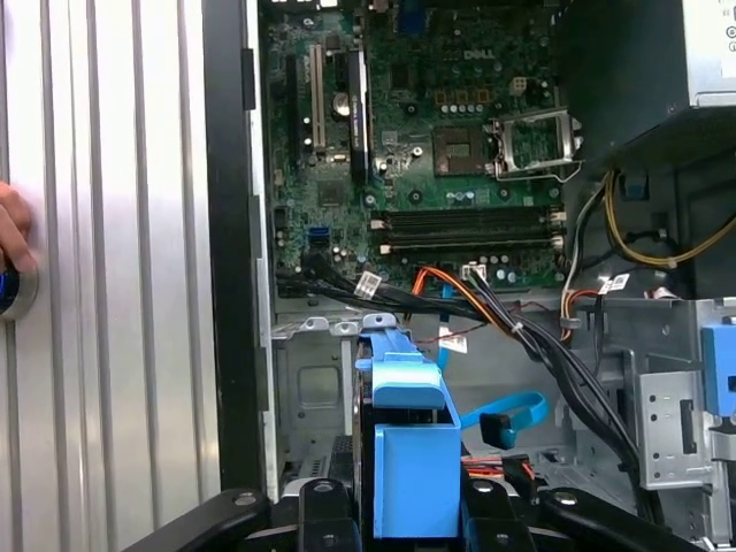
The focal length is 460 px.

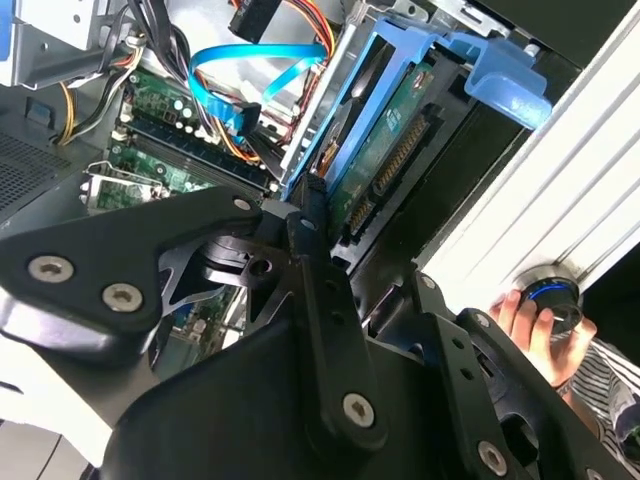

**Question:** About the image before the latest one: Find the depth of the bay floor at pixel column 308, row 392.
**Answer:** 0.391 metres

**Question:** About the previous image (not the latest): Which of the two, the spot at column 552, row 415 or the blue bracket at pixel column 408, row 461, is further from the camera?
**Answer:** the spot at column 552, row 415

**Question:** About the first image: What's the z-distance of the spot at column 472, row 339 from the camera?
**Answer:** 0.399 metres

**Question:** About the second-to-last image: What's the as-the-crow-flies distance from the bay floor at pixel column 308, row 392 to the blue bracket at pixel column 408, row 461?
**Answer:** 0.292 metres

